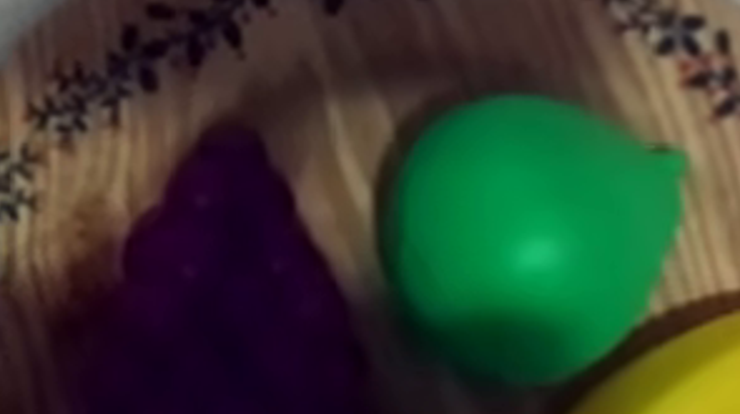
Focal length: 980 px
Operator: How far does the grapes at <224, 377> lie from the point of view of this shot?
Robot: 19.5 cm
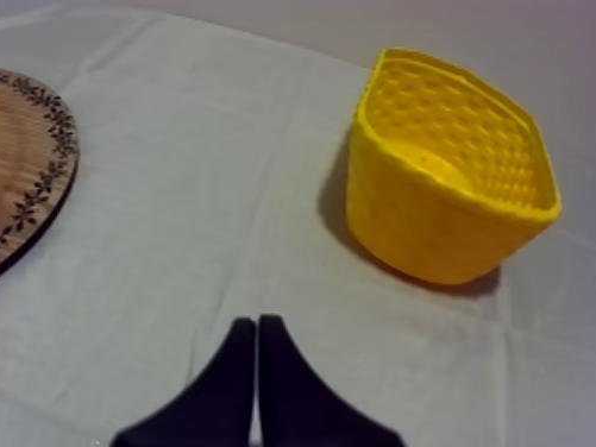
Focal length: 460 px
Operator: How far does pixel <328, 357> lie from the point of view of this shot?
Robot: 29.4 cm
